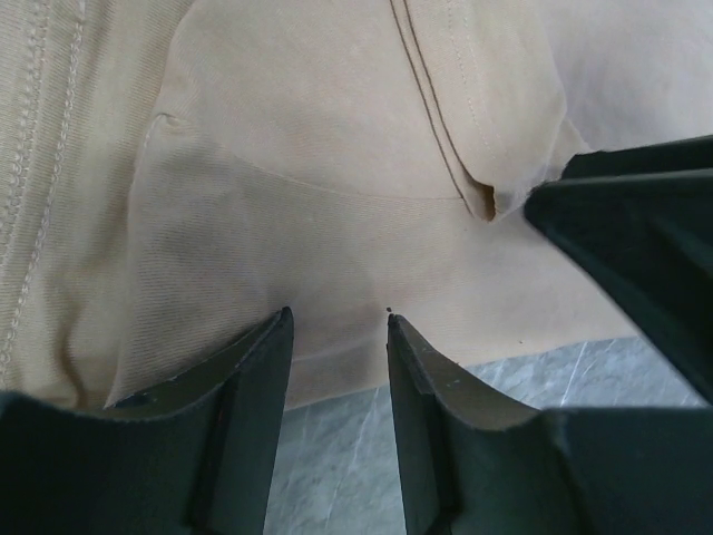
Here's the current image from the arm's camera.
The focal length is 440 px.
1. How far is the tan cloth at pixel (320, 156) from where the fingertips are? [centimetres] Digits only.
5.7
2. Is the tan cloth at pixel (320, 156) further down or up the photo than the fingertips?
up
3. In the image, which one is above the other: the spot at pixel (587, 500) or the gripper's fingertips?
the gripper's fingertips
